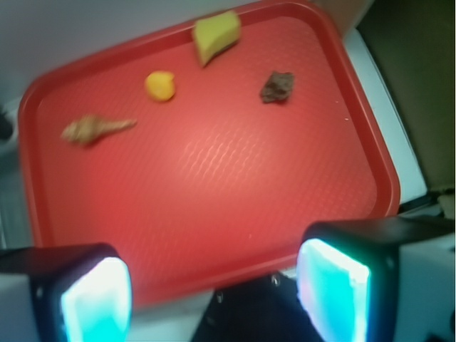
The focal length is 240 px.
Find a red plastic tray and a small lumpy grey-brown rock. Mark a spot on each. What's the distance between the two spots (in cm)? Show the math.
Red plastic tray: pixel (213, 185), depth ≈ 26.9 cm
Small lumpy grey-brown rock: pixel (278, 86), depth ≈ 24.9 cm
Offset across the image ≈ 12.7 cm
Depth offset = 26.9 - 24.9 = 2.0 cm
Straight-line distance = sqrt(offset across the image^2 + depth offset^2) = sqrt(12.7^2 + 2.0^2) = 12.9 cm
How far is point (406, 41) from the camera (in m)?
0.23
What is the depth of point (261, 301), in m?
0.23
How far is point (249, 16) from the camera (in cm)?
28.5
